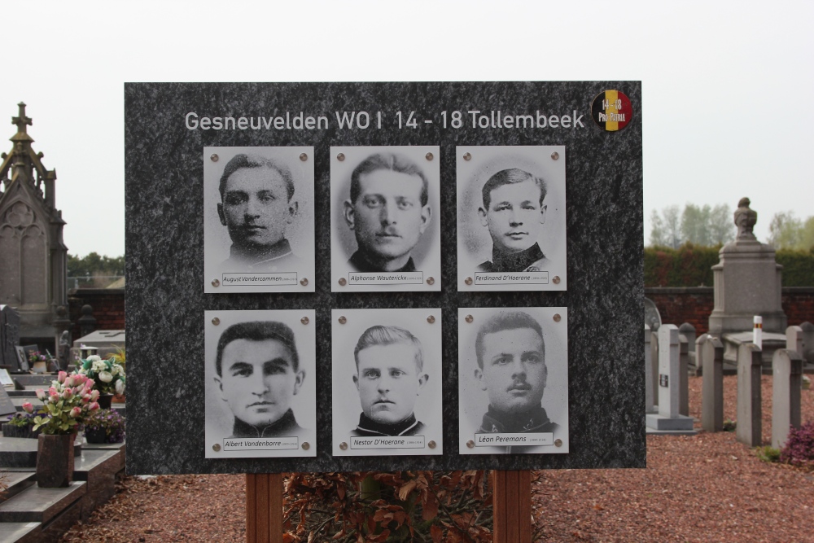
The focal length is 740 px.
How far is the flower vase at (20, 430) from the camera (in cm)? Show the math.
Edge pixels: (2, 430), (38, 432)
Physical size ≈ 31.6 cm
Size in pixels = √((38 − 2)² + (432 − 430)²) = 36 px
Depth = focal length × physical size ÷ size in pixels = 740 × 31.6 ÷ 36 = 649.6 cm
